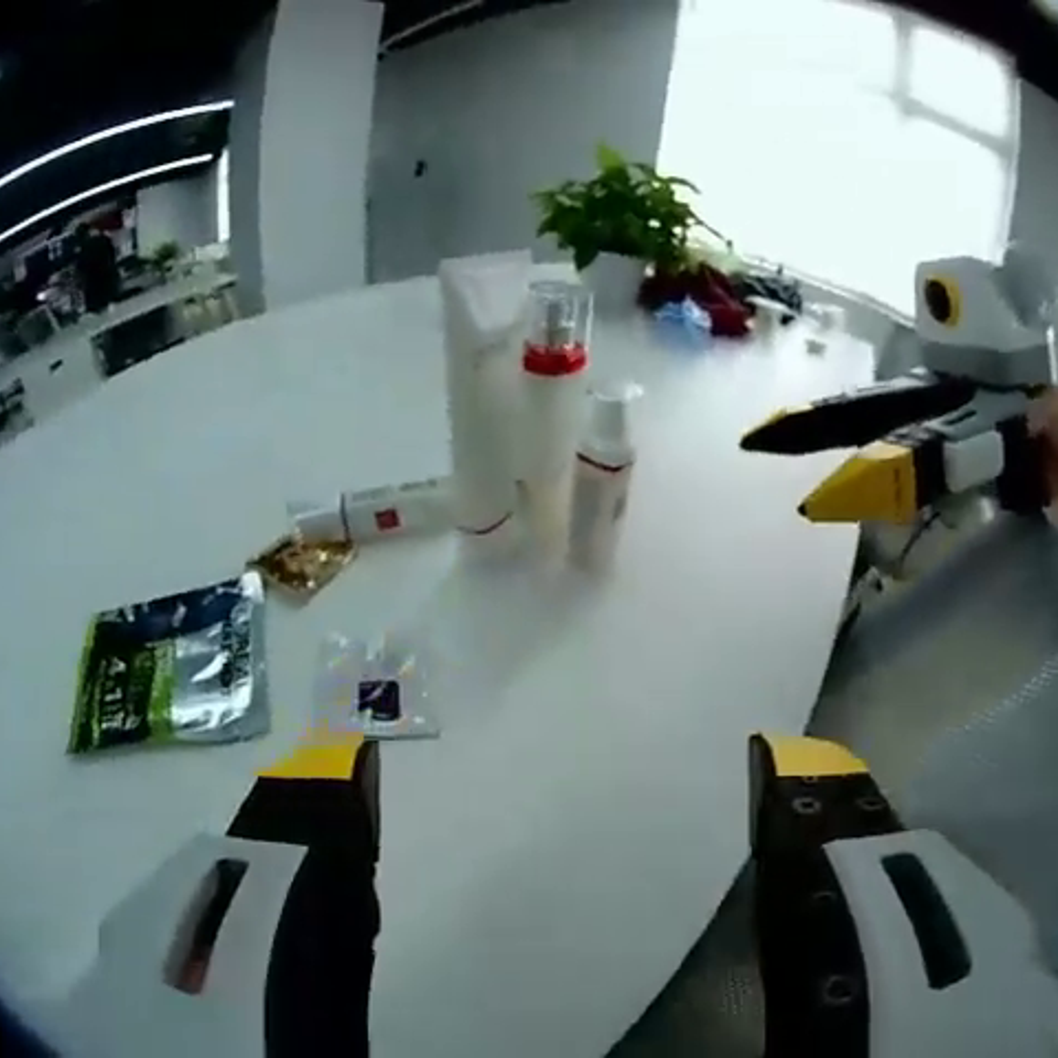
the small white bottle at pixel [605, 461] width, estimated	3.1 centimetres.
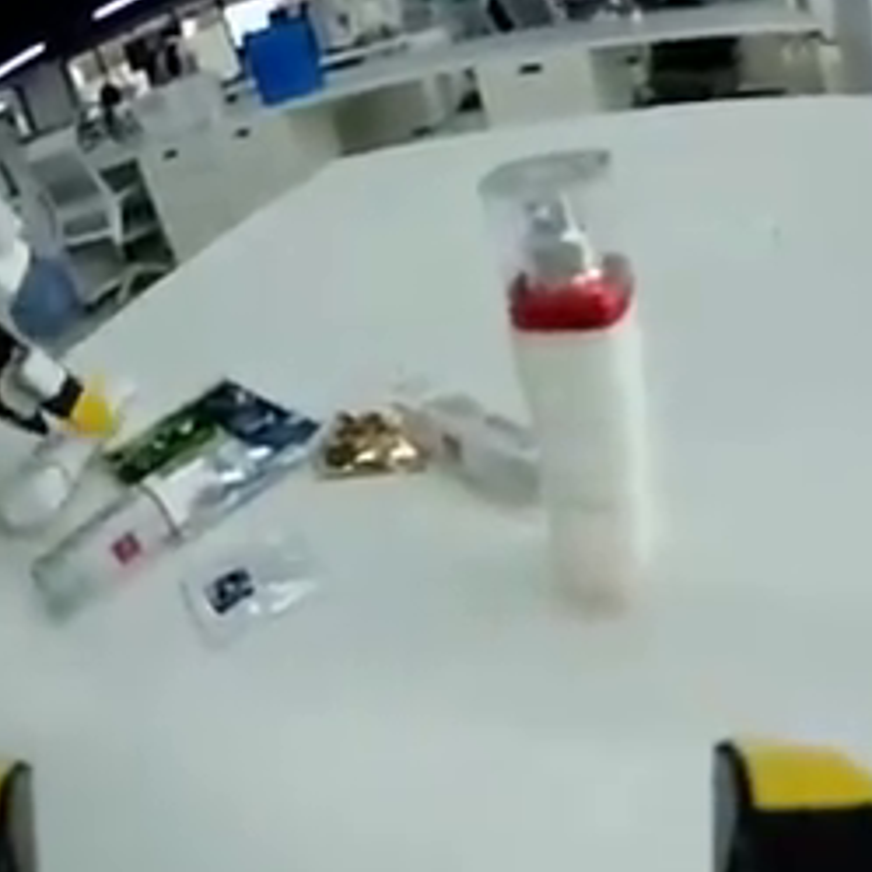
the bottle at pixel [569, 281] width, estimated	4.1 centimetres.
